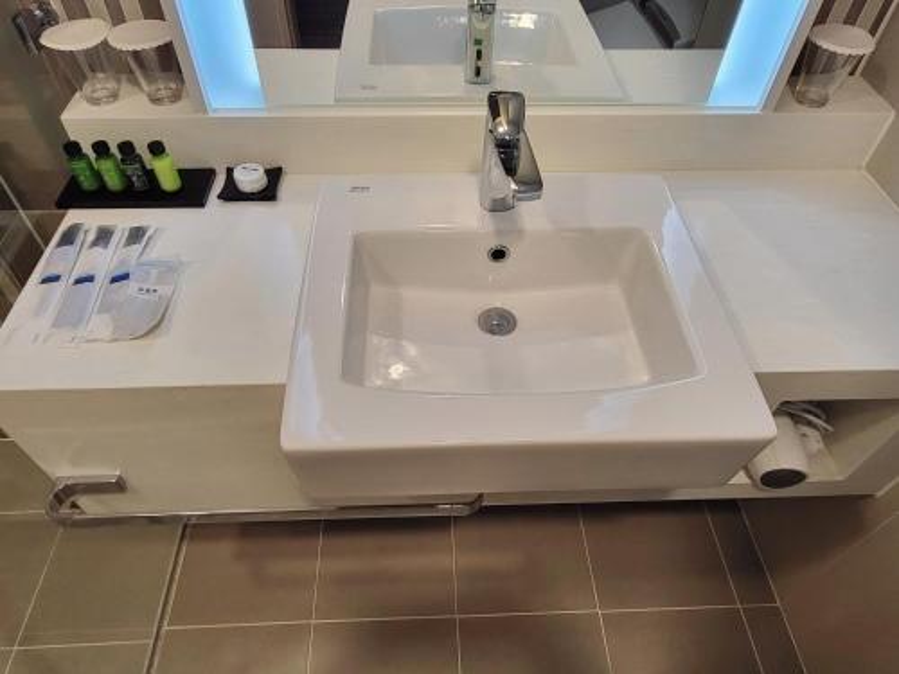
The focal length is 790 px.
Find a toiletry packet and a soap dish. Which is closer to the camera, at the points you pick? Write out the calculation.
Toiletry packet: pixel (144, 299), depth ≈ 100.5 cm
Soap dish: pixel (252, 196), depth ≈ 115.1 cm
Compare the depths: 100.5 < 115.1
Answer: toiletry packet
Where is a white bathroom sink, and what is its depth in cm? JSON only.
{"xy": [513, 344], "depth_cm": 106.4}
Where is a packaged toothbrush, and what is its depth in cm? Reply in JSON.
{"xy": [83, 286], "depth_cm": 101.9}
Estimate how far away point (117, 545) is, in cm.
138.1
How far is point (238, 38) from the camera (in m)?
1.115
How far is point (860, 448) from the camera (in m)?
1.161
